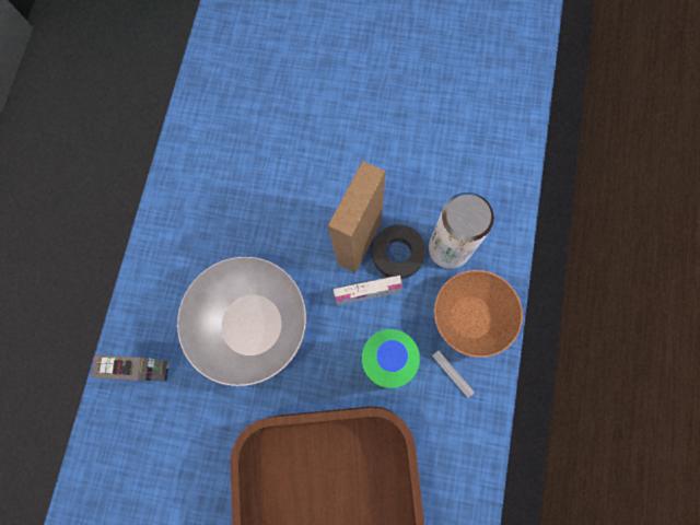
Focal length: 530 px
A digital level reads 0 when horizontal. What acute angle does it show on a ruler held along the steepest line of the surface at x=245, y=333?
about 0 degrees

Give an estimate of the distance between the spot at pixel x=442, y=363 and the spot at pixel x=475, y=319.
about 2.6 inches

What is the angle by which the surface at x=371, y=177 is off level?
about 0 degrees

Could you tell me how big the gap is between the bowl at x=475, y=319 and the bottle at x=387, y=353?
about 1.4 inches

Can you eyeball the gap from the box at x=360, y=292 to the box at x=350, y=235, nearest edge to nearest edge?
about 0.8 inches

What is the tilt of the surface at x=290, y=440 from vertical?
about 90 degrees

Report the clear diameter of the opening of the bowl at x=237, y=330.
about 5.7 inches

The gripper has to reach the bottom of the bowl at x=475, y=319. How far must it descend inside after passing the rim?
about 1.6 inches

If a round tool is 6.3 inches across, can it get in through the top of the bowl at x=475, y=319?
no

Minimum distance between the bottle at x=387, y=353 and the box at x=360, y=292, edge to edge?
about 2.0 inches

